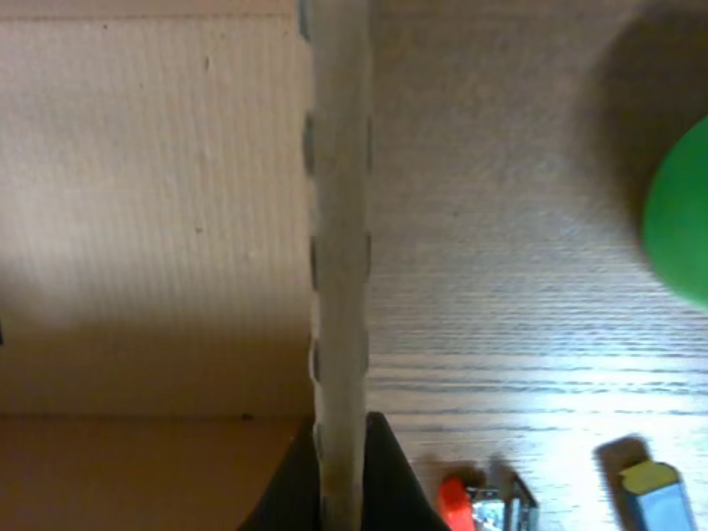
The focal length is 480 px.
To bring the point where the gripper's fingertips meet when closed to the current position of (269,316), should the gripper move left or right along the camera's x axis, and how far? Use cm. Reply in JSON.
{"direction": "left", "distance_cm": 3.2}

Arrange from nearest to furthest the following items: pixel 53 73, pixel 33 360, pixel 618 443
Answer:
pixel 53 73, pixel 33 360, pixel 618 443

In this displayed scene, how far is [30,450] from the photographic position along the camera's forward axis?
18.2cm

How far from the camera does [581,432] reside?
0.216m

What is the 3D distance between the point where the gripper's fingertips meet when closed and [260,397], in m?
0.113

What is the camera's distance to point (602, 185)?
0.628 feet

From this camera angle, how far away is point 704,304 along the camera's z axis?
0.594 feet

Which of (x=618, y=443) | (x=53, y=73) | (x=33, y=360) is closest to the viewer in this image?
(x=53, y=73)

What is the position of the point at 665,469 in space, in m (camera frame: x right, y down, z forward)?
(0.137, 0.090, 0.209)

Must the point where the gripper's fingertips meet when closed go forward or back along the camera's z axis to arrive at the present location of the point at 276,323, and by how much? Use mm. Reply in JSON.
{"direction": "forward", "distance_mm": 97}

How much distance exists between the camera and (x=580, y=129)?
0.612 ft

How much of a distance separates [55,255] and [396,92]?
5.75 inches

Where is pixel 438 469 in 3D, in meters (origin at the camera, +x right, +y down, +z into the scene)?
(0.039, 0.093, 0.218)

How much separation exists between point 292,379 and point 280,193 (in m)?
0.076

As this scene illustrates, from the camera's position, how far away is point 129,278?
0.187 meters

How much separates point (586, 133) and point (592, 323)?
0.260 ft

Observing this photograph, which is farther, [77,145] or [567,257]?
[567,257]

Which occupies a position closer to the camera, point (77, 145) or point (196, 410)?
point (77, 145)

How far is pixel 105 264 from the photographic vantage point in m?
0.186

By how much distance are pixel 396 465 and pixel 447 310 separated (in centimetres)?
13.5

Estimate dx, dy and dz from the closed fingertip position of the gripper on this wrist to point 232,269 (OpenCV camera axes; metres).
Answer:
(-0.046, -0.033, 0.091)

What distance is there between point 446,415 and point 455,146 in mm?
115

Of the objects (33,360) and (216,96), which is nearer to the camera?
(216,96)

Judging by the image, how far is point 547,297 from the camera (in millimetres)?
201

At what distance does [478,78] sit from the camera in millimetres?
182

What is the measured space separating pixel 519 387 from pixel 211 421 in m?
0.133

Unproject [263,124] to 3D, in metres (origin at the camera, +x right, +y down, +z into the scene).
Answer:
(-0.033, -0.051, 0.172)
